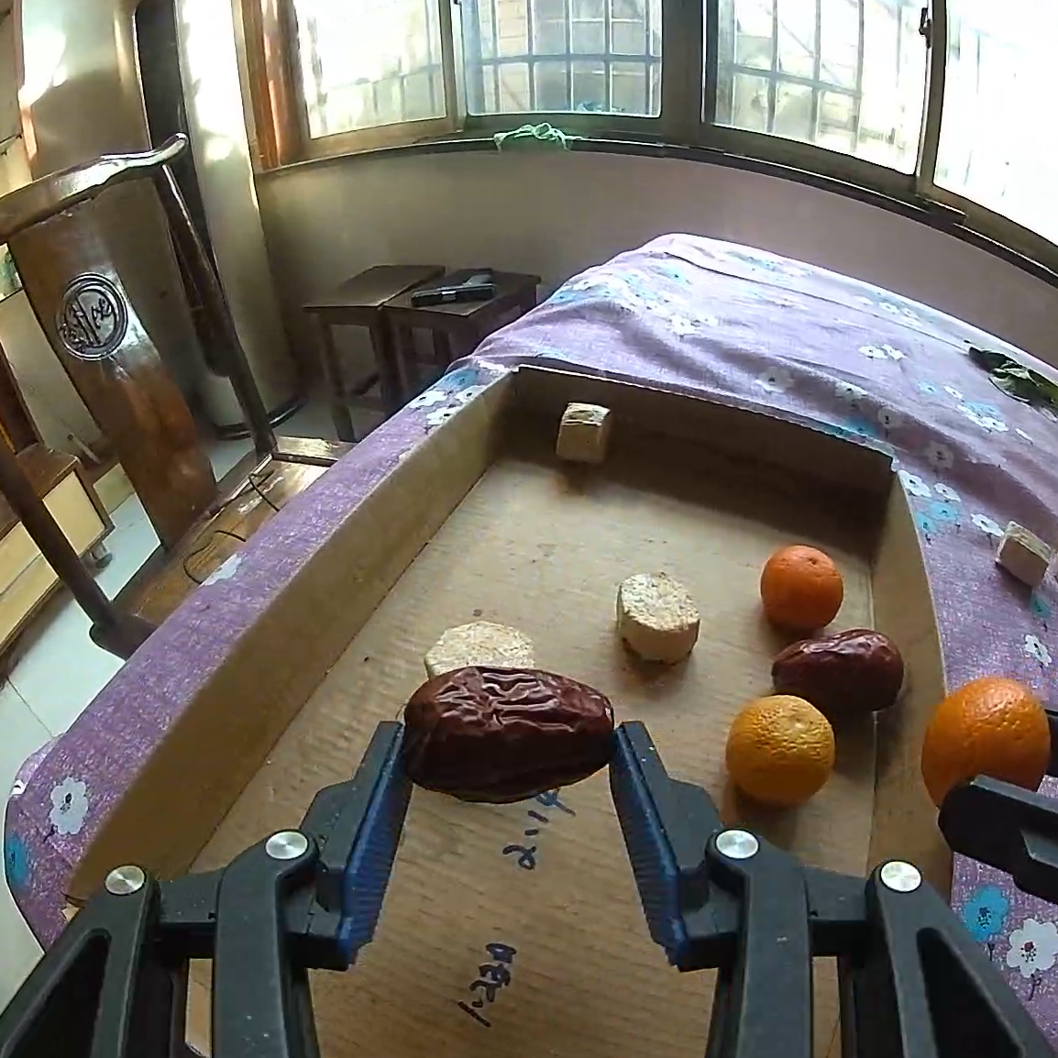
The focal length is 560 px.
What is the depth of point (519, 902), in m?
0.136
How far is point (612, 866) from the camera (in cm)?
14.2
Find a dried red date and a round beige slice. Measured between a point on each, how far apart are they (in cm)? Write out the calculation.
Dried red date: at (490, 733), depth ≈ 10.3 cm
Round beige slice: at (658, 618), depth ≈ 18.3 cm
Gap in the image plane ≈ 5.5 cm
Depth gap = 18.3 - 10.3 = 8.0 cm
Total distance = √(gap in the image plane² + depth gap²) = √(5.5² + 8.0²) = 9.7 cm
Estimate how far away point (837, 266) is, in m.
0.999
